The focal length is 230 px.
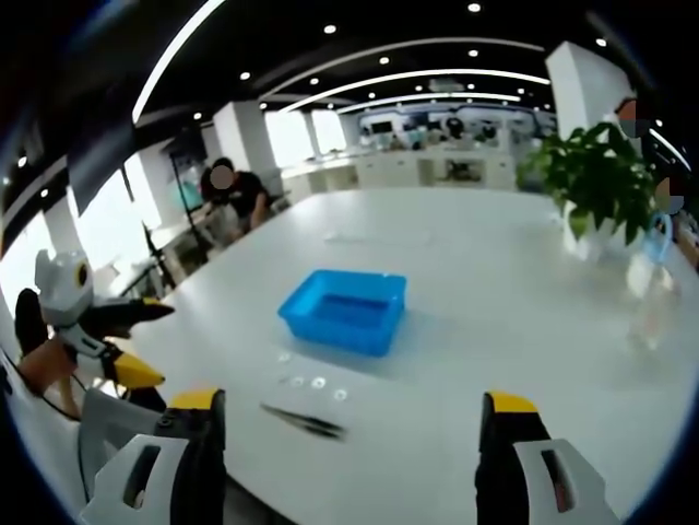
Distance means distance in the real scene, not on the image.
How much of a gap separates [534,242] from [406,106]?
5.674 meters

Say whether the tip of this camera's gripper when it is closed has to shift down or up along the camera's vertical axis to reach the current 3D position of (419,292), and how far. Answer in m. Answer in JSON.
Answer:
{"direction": "up", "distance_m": 0.036}

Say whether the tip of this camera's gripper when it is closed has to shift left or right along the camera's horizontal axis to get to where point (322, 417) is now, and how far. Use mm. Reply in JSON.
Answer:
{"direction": "left", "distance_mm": 39}

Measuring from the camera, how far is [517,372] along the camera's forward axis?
0.730 ft

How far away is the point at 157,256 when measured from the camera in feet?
2.373

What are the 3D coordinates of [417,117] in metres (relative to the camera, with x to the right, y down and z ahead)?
(1.503, -3.700, 4.246)

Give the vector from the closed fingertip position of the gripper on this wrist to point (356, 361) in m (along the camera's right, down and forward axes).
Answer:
(0.002, 0.052, 0.176)

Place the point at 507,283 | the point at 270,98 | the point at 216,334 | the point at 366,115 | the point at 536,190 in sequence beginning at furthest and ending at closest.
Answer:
the point at 366,115
the point at 270,98
the point at 536,190
the point at 216,334
the point at 507,283

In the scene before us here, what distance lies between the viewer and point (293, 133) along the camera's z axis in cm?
468.6

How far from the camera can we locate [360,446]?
0.657 feet

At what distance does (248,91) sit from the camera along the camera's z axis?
2.715 m

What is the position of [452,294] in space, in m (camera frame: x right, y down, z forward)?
(0.173, 0.029, 0.374)

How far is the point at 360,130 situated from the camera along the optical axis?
4911 mm

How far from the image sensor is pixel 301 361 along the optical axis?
1.044 feet

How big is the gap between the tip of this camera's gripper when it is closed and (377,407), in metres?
0.146

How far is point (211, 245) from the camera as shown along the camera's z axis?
210.6 cm

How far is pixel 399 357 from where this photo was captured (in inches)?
11.58

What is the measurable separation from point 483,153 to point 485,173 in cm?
23.0

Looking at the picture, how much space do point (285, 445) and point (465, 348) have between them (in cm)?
26.1

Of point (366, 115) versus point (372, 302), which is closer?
point (372, 302)

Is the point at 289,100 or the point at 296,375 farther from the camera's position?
the point at 289,100

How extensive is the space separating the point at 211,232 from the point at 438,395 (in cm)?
251.3

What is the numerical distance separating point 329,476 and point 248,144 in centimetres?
424.7

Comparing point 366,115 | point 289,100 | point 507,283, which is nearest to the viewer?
point 507,283

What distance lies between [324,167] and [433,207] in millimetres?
2836

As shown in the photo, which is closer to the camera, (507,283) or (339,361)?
(339,361)

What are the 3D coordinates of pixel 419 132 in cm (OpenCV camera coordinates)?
(146.4, -315.5, 416.1)
